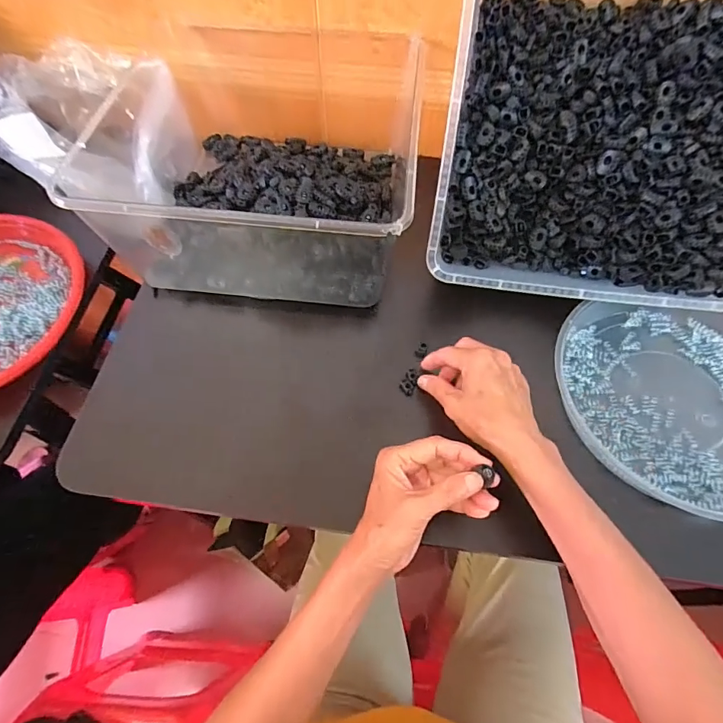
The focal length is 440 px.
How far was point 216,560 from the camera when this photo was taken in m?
1.07

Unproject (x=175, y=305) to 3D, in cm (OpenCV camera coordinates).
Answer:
(-21.8, -6.6, 51.4)

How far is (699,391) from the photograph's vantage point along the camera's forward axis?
1.416 ft

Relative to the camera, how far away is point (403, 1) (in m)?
0.47

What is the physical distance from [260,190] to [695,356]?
48.7cm

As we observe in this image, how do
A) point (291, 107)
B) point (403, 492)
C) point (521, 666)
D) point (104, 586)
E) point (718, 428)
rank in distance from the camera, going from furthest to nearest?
point (104, 586), point (291, 107), point (521, 666), point (718, 428), point (403, 492)

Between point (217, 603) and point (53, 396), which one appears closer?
point (53, 396)

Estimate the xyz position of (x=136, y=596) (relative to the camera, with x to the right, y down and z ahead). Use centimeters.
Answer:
(-52.9, 55.4, 103.0)

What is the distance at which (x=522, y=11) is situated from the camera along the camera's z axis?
1.401 ft

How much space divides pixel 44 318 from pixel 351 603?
418mm

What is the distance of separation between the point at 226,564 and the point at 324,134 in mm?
978

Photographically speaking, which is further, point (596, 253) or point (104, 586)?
point (104, 586)

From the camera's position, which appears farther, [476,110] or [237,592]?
[237,592]

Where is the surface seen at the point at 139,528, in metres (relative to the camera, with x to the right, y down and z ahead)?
(-0.548, 0.414, 1.082)

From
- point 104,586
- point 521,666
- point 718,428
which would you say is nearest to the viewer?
point 718,428

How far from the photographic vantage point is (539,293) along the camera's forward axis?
41.7cm

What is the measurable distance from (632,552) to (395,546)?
0.16 metres

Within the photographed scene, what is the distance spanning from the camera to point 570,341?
0.45 metres

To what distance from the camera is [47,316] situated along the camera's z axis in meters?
0.46

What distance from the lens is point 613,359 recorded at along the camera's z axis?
44.5 centimetres

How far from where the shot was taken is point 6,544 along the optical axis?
593mm

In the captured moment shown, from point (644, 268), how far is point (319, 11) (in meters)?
0.44

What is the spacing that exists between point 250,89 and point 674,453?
633mm
